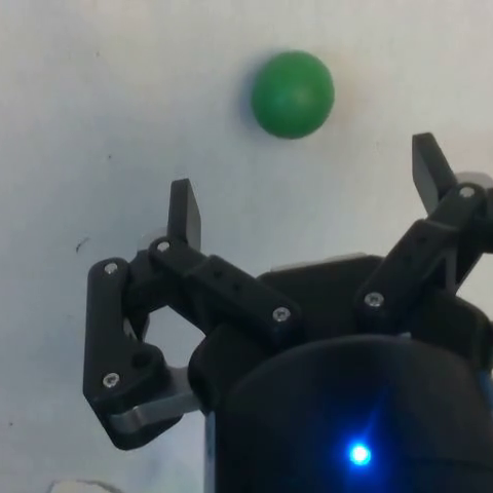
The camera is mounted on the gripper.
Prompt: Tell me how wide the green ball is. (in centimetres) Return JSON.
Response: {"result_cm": 4.0}

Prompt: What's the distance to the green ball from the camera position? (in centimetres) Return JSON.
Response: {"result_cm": 29.6}

